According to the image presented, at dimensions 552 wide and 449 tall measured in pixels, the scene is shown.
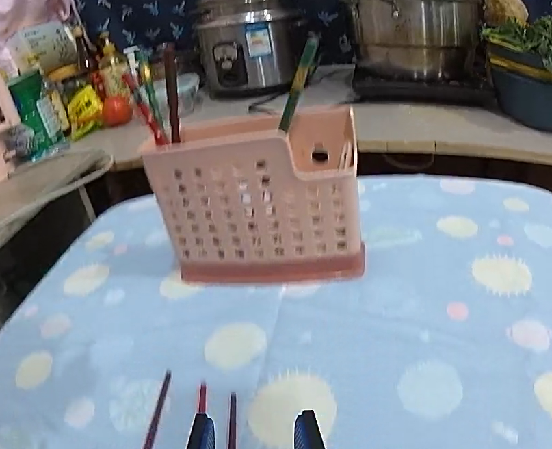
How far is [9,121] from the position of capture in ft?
2.267

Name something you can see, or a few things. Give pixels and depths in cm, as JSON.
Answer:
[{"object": "pink basket", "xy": [261, 206], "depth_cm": 36.4}]

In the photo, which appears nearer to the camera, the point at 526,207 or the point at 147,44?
the point at 526,207

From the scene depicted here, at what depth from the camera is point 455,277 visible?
1.206ft

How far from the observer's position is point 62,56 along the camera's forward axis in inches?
43.97

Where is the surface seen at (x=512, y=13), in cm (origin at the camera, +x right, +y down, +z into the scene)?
(49.7, -48.4, 72.7)

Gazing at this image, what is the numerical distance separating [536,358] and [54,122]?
0.974 meters

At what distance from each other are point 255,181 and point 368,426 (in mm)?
210

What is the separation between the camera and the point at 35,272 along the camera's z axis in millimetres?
725

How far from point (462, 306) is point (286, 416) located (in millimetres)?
177

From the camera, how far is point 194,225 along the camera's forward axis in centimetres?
39.2

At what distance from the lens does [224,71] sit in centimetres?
89.9

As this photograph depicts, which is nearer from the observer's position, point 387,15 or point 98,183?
point 387,15

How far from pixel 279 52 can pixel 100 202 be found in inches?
19.67

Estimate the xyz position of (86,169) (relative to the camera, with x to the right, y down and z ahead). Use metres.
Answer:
(-0.335, -0.112, 0.709)

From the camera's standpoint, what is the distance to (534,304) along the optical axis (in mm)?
320

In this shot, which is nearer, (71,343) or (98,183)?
(71,343)

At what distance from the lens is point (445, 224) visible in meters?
0.449
